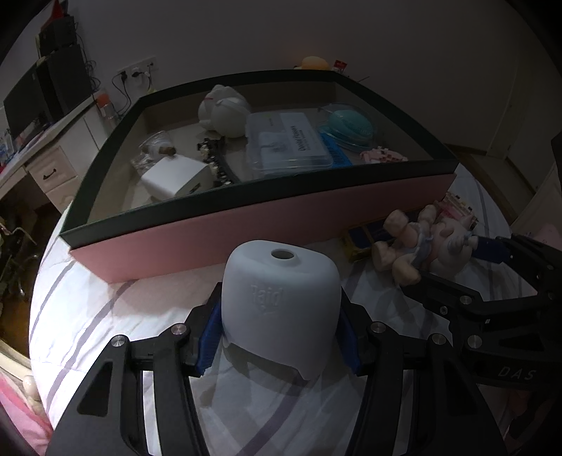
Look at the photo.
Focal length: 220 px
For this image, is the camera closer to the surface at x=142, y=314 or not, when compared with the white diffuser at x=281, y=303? no
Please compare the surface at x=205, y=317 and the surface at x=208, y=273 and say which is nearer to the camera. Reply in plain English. The surface at x=205, y=317 is nearer.
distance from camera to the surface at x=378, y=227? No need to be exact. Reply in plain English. Maybe 14 cm.
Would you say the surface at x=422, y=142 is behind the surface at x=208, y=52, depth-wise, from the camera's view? no
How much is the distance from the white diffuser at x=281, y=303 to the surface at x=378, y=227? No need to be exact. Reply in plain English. ~10 cm
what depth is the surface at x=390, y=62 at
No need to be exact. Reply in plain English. 95 cm, roughly.
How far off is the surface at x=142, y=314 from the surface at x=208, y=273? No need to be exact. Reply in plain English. Just about 5 cm.
